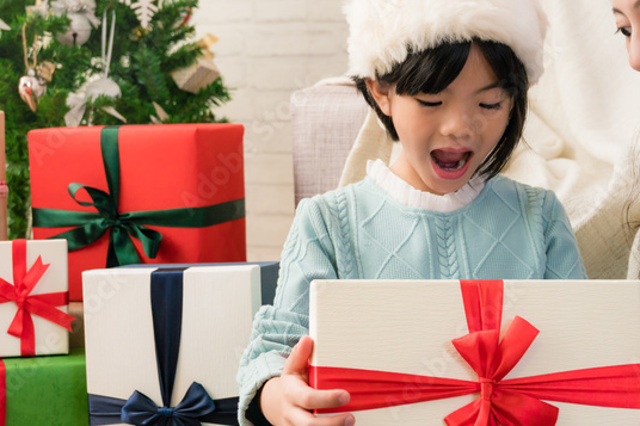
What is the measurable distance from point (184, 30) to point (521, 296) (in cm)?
145

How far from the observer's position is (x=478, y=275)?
1.13 m

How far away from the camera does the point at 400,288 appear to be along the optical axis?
2.97ft

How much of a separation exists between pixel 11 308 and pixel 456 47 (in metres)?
0.87

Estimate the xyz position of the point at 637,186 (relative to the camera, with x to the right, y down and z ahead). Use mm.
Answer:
(494, -41, 1393)

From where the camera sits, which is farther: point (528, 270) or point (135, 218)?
point (135, 218)

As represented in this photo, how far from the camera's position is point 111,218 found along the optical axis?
166 cm

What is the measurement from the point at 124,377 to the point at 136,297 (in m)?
0.12

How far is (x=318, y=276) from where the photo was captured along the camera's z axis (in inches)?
43.8

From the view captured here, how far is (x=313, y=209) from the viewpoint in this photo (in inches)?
45.7

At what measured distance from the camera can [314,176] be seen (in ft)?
5.92

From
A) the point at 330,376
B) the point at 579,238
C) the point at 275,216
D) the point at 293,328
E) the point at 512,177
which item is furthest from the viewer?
the point at 275,216

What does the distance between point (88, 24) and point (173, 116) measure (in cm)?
29

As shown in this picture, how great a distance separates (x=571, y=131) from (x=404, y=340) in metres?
1.05

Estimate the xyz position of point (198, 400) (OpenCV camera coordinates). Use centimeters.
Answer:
(-18, 28, 138)

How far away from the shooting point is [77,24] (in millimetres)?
2078

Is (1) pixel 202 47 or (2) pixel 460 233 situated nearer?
(2) pixel 460 233

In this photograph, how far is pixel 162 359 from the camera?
139 centimetres

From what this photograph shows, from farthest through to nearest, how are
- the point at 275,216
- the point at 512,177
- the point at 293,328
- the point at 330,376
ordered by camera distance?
1. the point at 275,216
2. the point at 512,177
3. the point at 293,328
4. the point at 330,376

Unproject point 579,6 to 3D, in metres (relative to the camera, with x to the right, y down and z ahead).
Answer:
(0.57, -0.45, 1.93)

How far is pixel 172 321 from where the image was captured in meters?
1.39

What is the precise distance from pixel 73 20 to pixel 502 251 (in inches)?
51.9
